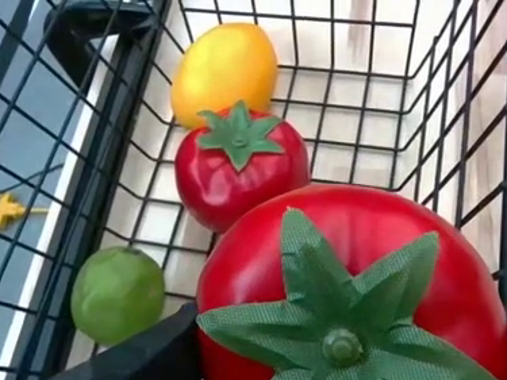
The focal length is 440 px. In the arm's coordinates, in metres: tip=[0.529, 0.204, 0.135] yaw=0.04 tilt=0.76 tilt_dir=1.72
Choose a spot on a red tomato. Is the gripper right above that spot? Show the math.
Red tomato: at (352, 331)
Going straight down, the gripper lands at: (348, 323)
Error right in the picture ≈ 0.002 m
Error up in the picture ≈ -0.009 m
Picture right, in the arm's axes = (cos(yaw), sin(yaw)) = (cos(0.04), sin(0.04)) = (0.999, 0.040)
Picture up, in the arm's axes = (-sin(yaw), cos(yaw)) = (-0.040, 0.999)
Move = error right · picture right + error up · picture up = 0.002 · (0.999, 0.040) + (-0.009) · (-0.040, 0.999) = (0.002, -0.009) m
Target = tip + move = (0.529, 0.204) + (0.002, -0.009) = (0.531, 0.195) m
Distance to move = √(0.002² + (-0.009)²) = 0.009 m
Lined up (within 0.02 m)? 0.009 < 0.02, so yes
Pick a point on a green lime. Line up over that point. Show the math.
Green lime: at (118, 292)
Going straight down, the gripper lands at: (348, 323)
Error right in the picture ≈ -0.115 m
Error up in the picture ≈ 0.040 m
Picture right, in the arm's axes = (cos(yaw), sin(yaw)) = (cos(0.04), sin(0.04)) = (0.999, 0.040)
Picture up, in the arm's axes = (-sin(yaw), cos(yaw)) = (-0.040, 0.999)
Move = error right · picture right + error up · picture up = -0.115 · (0.999, 0.040) + 0.040 · (-0.040, 0.999) = (-0.116, 0.035) m
Target = tip + move = (0.529, 0.204) + (-0.116, 0.035) = (0.413, 0.239) m
Distance to move = √((-0.116)² + 0.035²) = 0.121 m
Lined up before moving (within 0.02 m)? 0.121 ≥ 0.02, so no
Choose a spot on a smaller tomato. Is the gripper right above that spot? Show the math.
Smaller tomato: at (238, 162)
Going straight down, the gripper lands at: (348, 323)
Error right in the picture ≈ -0.049 m
Error up in the picture ≈ 0.092 m
Picture right, in the arm's axes = (cos(yaw), sin(yaw)) = (cos(0.04), sin(0.04)) = (0.999, 0.040)
Picture up, in the arm's axes = (-sin(yaw), cos(yaw)) = (-0.040, 0.999)
Move = error right · picture right + error up · picture up = -0.049 · (0.999, 0.040) + 0.092 · (-0.040, 0.999) = (-0.053, 0.090) m
Target = tip + move = (0.529, 0.204) + (-0.053, 0.090) = (0.476, 0.294) m
Distance to move = √((-0.053)² + 0.090²) = 0.104 m
Lined up (within 0.02 m)? 0.104 ≥ 0.02, so no
